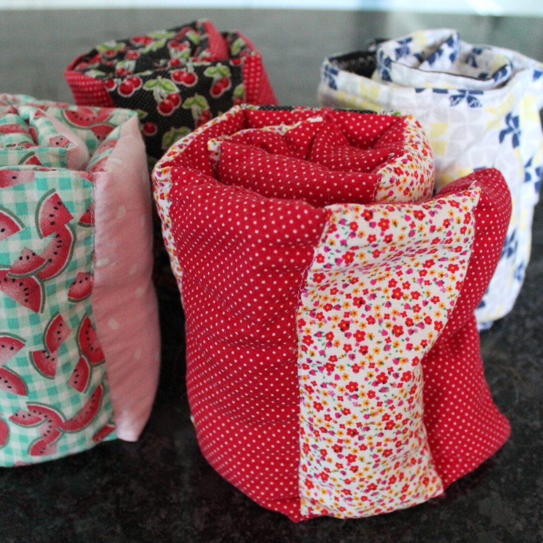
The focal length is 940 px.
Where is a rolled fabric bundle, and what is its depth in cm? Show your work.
Pixel: (331, 307)
Endpoints: (282, 109), (383, 510)
Size in the image = √((383 - 282)² + (510 - 109)²) = 414 px
True size ≈ 17.0 cm
Distance from the camera = focal length · true size / size in the image = 940 · 17.0 / 414 = 38.6 cm
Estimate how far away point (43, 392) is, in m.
0.414
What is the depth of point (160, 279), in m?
0.528
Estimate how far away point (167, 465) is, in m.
0.451
